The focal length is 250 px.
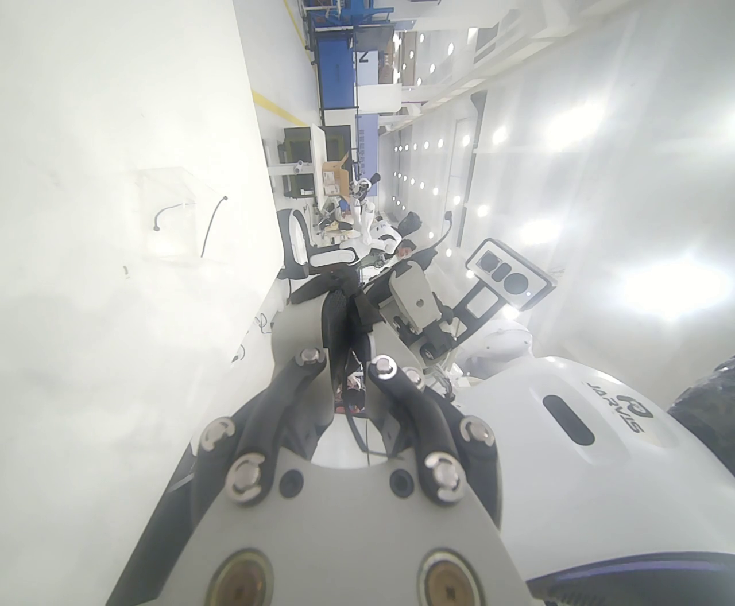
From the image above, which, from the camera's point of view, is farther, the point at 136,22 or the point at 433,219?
the point at 433,219

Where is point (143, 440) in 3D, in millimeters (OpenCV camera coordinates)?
(-203, 135, 248)

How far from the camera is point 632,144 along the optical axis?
117.92 inches

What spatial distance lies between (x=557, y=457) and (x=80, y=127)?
576 mm

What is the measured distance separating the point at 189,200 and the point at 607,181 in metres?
4.71

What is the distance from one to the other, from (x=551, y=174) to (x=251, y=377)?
4.91 meters

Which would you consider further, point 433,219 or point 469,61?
point 433,219

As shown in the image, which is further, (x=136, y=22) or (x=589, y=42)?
(x=589, y=42)

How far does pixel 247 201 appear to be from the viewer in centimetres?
51.8

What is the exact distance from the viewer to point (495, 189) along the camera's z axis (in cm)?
481.3

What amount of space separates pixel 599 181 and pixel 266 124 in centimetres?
412.7

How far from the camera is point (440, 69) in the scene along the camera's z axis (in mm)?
5194

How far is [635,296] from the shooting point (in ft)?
10.24

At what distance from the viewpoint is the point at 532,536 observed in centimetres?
28.2

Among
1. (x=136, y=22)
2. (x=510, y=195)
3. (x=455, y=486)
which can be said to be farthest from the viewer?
(x=510, y=195)

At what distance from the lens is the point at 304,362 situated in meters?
0.10

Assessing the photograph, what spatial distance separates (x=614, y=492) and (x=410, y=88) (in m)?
7.06

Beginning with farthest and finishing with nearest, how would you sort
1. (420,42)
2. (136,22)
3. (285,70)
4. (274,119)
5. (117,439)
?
(420,42) → (285,70) → (274,119) → (136,22) → (117,439)

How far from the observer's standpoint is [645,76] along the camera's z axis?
283.0 cm

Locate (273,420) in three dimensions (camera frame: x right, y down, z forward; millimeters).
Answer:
(-24, 35, 75)

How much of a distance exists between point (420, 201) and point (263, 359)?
5540mm

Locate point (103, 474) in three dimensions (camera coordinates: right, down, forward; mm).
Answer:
(-205, 142, 210)

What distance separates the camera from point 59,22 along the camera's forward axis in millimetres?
194
